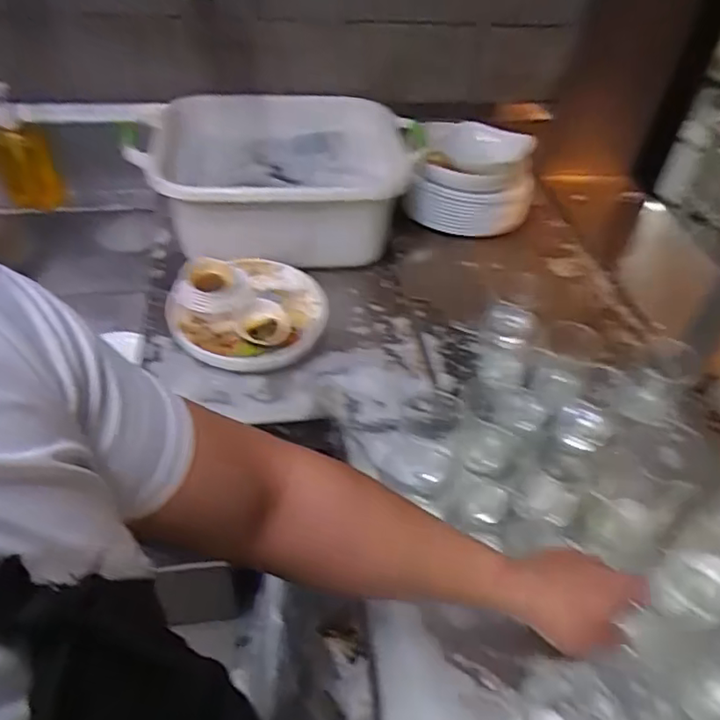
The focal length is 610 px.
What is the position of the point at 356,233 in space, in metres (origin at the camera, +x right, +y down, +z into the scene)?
(-0.005, -0.199, 0.956)

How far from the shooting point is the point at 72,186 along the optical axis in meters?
1.122

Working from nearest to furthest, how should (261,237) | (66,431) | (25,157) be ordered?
1. (66,431)
2. (261,237)
3. (25,157)

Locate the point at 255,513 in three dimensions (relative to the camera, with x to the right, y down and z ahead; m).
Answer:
(-0.072, 0.105, 0.418)

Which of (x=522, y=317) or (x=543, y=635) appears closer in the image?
(x=543, y=635)

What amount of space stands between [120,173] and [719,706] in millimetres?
1126

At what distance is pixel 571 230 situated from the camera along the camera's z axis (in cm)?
112.0

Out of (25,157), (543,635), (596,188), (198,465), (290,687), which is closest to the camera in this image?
(198,465)

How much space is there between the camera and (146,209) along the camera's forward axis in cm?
112.3

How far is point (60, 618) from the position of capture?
220 mm

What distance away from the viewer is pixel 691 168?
2.480m

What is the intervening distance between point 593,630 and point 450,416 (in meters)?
0.342

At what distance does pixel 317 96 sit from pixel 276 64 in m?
0.089

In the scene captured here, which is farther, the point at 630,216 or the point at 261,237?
the point at 630,216

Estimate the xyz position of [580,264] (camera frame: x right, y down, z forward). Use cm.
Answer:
(39.7, -17.1, 109.8)

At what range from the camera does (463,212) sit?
1.064m

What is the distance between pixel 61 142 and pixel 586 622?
3.546ft

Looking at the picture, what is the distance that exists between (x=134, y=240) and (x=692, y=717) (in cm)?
110.2

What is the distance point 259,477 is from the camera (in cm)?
41.6

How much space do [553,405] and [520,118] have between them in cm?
68.6

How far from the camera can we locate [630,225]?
57.44 inches

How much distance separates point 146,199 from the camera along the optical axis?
1.113 m
